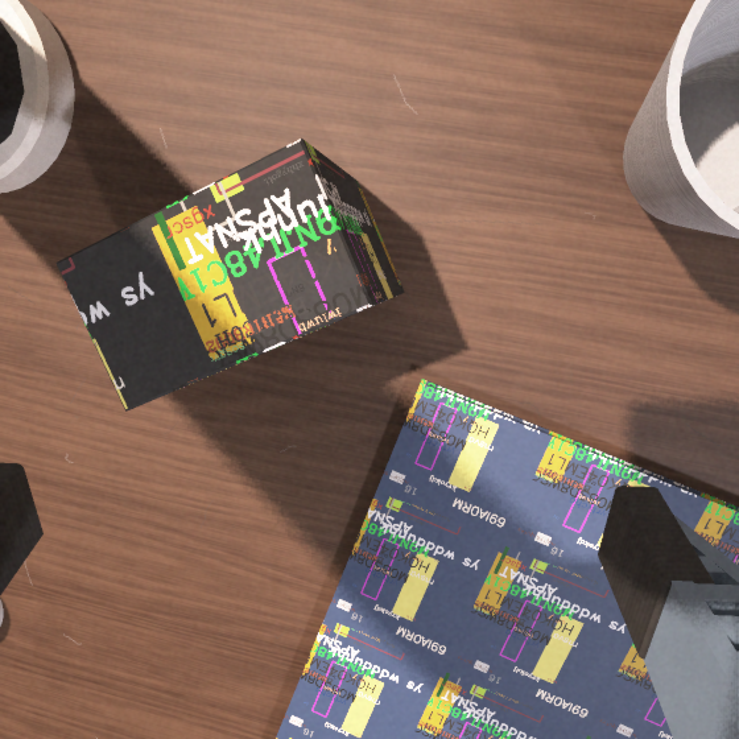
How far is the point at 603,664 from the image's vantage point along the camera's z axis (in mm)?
267

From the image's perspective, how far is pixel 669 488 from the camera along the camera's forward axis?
25.0cm

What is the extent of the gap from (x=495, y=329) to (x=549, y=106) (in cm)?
9.1

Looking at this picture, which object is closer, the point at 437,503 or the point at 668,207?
the point at 668,207

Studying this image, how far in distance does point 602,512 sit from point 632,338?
0.241 feet

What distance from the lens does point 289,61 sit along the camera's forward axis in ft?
0.841

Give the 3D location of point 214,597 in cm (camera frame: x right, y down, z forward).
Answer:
(-7.7, 11.3, 30.4)

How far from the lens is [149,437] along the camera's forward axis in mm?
295

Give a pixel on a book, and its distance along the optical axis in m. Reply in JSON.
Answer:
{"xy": [487, 590], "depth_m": 0.270}

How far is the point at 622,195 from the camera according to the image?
245 mm

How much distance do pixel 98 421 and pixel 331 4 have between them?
0.704 feet

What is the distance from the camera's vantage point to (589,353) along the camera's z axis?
256mm

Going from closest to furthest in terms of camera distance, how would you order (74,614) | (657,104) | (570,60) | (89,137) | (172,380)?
(657,104)
(172,380)
(570,60)
(89,137)
(74,614)

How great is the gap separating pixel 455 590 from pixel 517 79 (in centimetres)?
21.6

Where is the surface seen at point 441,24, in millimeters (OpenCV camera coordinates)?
(29, -137, 245)

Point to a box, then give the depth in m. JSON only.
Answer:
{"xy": [230, 273], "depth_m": 0.181}

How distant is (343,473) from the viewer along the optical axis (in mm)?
282

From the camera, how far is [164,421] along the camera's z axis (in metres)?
0.293

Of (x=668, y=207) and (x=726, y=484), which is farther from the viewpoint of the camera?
(x=726, y=484)
